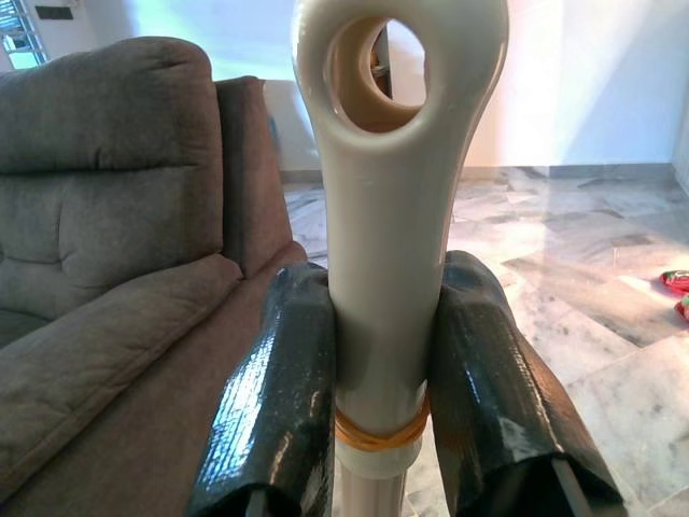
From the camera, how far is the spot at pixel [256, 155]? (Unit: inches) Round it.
I'd estimate 36 inches.
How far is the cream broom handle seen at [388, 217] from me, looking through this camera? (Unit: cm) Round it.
It's about 7 centimeters away.
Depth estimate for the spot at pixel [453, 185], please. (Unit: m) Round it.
Estimated at 0.07 meters.
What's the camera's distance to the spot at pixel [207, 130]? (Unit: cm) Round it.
Somewhere near 83 centimeters.
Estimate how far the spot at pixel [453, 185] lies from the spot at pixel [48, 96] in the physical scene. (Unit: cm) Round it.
Estimated: 99 centimeters.
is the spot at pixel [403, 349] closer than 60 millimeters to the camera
no
